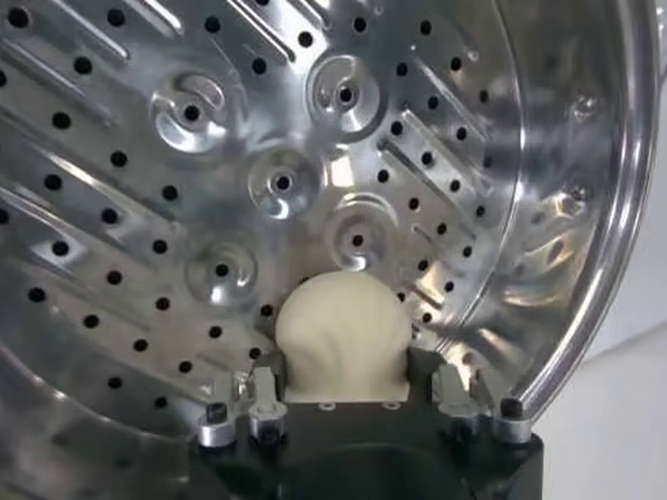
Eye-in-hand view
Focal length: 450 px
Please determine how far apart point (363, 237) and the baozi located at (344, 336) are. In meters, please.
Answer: 0.05 m
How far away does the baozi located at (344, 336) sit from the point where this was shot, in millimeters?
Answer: 224 mm
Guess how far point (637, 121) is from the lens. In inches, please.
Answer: 8 in
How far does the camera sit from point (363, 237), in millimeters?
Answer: 238 mm
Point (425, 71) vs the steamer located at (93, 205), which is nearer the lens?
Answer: the steamer located at (93, 205)
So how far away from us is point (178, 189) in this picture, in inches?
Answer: 8 in
